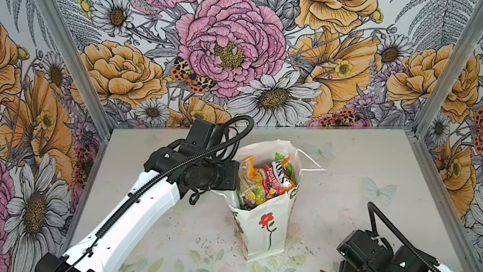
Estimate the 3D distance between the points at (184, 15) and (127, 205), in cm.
65.3
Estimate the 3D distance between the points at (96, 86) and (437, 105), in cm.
118.3
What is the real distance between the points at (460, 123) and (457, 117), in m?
0.025
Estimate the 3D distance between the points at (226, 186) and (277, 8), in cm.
54.8
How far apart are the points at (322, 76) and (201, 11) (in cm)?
44.1
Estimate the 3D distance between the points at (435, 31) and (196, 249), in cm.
95.4
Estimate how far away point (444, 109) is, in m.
1.138
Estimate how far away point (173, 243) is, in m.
0.944
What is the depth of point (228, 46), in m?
1.010
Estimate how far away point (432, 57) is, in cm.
105.7
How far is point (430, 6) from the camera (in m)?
0.928
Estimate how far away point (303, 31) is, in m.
0.983
